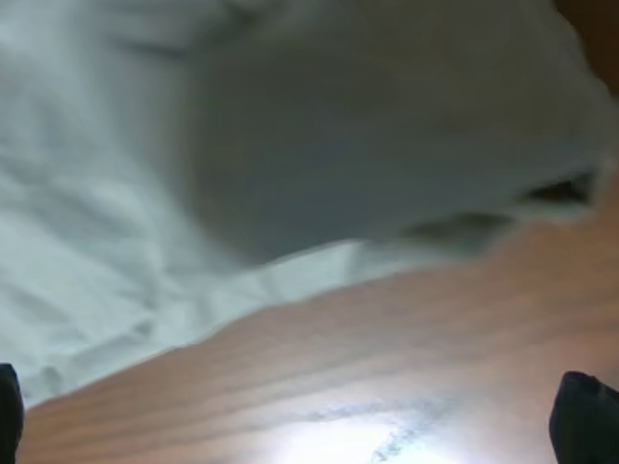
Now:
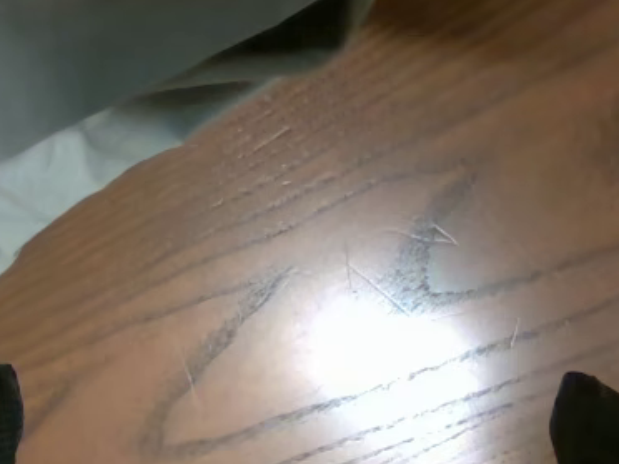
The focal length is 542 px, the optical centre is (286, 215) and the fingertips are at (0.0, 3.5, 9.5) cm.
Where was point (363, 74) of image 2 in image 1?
[577, 232]
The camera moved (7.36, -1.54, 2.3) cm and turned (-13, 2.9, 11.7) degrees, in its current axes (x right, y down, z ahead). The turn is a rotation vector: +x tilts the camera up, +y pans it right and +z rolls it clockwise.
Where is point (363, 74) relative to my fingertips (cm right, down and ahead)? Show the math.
Same point in image 1: (577, 232)
Lens distortion: small
Without the rotation = (577, 232) rotated by (13, -2.9, -11.7) degrees = (536, 52)
Disparity in x = 536 - 363 = 173 px
Pixels from centre = 536 - 286 = 250 px
Depth = (focal length · move right - pixels from centre · move ahead) / disparity = (542 · 7.36 - 250 · 2.3) / 173 = (3989.12 - 575) / 173 = 3414.12 / 173 = 19.7 cm
Right of the camera = (x - centre x) · depth / focal length = (363 - 286) · 19.7 / 542 = 2.8 cm
Down from the camera = (y - centre y) · depth / focal length = (74 - 215) · 19.7 / 542 = -5.1 cm
Offset = (right, down, depth) - fingertips = (2.8, -5.1, 19.7) - (0.0, 3.5, 9.5) = (2.8, -8.6, 10.2) cm
If I closed now, would that point be between the fingertips? no
